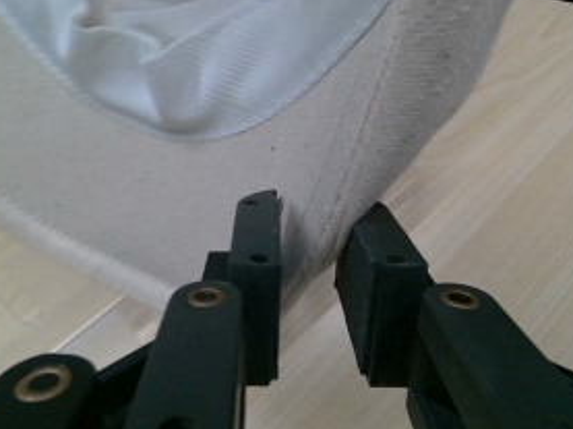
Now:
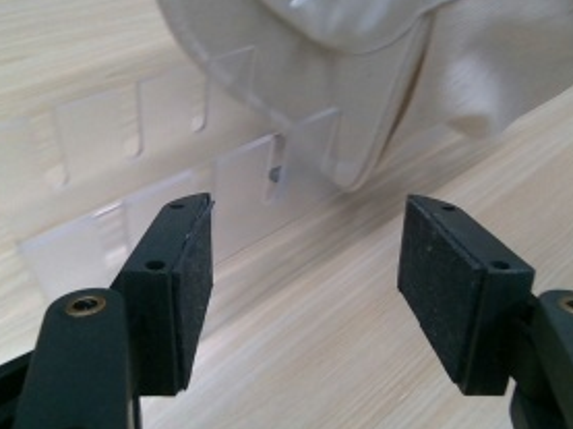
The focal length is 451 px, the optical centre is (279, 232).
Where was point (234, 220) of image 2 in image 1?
hidden
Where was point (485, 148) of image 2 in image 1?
[430, 197]
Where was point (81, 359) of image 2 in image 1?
on the gripper
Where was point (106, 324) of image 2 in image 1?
on the gripper
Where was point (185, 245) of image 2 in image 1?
on the gripper
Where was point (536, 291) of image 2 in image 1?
hidden
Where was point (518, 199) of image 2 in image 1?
[467, 261]
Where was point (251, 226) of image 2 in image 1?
hidden
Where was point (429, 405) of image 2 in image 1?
out of view
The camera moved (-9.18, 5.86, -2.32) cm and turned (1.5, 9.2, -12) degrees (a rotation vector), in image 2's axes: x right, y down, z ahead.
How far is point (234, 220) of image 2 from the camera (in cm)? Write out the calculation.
In image 1: hidden, so can't triangulate
Estimated depth ≈ 20.8 cm
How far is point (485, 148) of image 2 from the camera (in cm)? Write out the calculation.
In image 1: (430, 197)
Lens distortion: small
With the camera's turn undone = (430, 197) rotated by (-1.5, -9.2, 12) degrees = (356, 233)
Shift in x = 356 - 485 = -129 px
Pixels from centre = 356 - 279 = 77 px
Depth = (focal length · move right - pixels from centre · move ahead) / shift = (451 · (-9.18) - 77 · (-2.32)) / (-129) = (-4140.18 - (-178.64)) / (-129) = -3961.54 / (-129) = 30.7 cm
